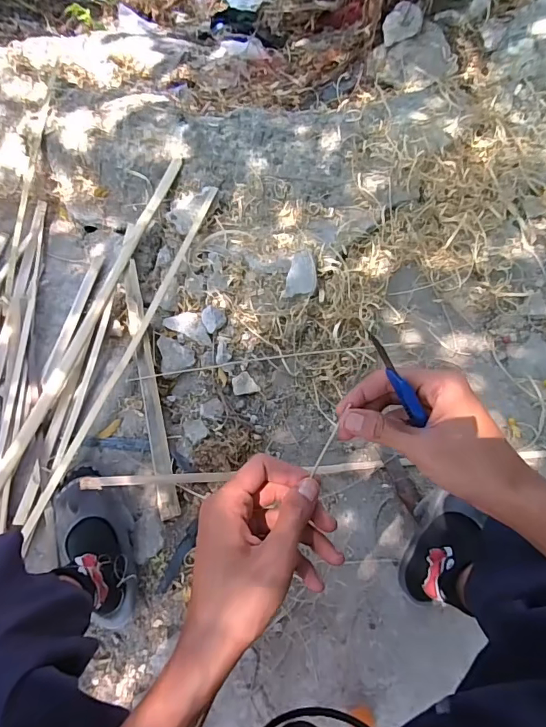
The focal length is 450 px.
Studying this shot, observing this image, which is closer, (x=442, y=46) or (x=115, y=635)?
(x=115, y=635)

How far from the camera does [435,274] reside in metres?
1.108

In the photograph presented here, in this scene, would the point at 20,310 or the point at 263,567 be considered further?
the point at 20,310

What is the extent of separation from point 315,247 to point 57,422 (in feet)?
2.244

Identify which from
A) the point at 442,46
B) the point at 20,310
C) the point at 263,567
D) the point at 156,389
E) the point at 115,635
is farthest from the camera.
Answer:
the point at 442,46

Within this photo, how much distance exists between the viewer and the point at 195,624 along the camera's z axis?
284 mm

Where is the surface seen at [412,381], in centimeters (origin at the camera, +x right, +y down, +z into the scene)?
(10.5, 1.4, 33.7)

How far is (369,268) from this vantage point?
110.3 centimetres

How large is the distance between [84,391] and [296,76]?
1.314 m

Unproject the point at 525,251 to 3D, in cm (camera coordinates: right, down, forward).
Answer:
(65.8, -29.3, 116.1)

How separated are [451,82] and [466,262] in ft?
1.856

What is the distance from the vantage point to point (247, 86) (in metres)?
1.526

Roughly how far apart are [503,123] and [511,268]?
1.573 feet

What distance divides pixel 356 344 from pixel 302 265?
21.9cm

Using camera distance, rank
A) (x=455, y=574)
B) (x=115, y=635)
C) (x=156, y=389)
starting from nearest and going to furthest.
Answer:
(x=455, y=574) < (x=115, y=635) < (x=156, y=389)

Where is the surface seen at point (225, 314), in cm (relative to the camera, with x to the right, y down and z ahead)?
(-11.1, -11.4, 103.7)

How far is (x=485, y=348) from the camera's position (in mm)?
1052

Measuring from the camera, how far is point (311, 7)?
1598 mm

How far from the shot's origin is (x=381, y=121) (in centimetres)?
116.9

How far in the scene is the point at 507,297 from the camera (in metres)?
1.096

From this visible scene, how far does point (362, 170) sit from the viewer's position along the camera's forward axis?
1147 millimetres

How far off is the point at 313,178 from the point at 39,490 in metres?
0.959

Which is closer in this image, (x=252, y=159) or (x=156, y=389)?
(x=156, y=389)
